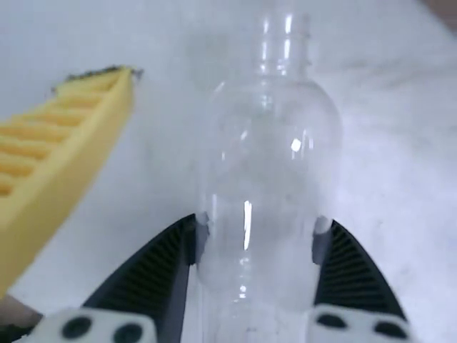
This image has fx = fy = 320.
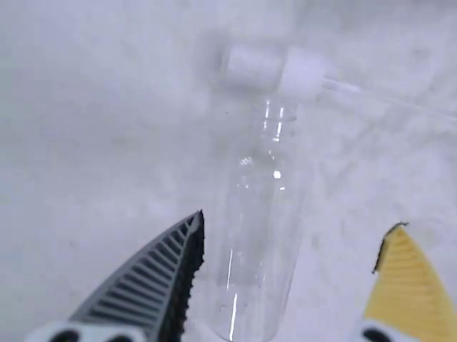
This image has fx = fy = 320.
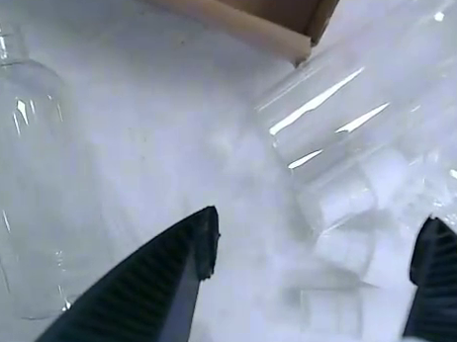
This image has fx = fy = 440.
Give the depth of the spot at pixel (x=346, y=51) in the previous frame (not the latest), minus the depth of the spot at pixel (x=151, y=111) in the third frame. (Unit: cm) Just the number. -4.2
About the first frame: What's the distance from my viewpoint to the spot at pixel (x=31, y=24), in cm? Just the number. 11.1
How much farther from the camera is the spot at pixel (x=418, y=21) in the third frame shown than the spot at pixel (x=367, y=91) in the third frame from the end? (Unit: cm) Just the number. 6.3
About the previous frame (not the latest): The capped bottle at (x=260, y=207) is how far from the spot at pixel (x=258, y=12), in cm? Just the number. 9.5
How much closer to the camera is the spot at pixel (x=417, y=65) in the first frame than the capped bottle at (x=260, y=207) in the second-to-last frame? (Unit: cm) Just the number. 6.6
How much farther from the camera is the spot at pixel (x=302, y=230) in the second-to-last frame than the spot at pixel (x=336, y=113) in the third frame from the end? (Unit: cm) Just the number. 6.4
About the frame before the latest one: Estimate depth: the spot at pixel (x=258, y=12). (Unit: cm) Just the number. 14.4
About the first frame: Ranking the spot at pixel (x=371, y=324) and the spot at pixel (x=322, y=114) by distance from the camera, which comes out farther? spot at pixel (x=322, y=114)
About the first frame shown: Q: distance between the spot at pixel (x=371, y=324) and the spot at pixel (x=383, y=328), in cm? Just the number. 0.3
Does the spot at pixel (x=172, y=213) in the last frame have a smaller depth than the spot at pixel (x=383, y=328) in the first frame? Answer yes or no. No.
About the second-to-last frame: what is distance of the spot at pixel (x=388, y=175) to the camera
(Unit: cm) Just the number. 16.7
